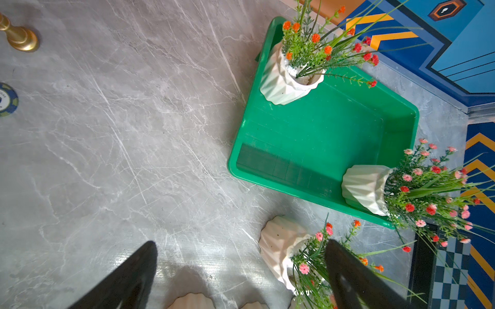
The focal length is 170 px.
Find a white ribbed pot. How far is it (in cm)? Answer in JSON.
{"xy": [281, 89], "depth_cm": 27.9}
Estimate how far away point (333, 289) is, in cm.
8.9
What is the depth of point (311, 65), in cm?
22.3
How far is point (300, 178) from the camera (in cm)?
35.0
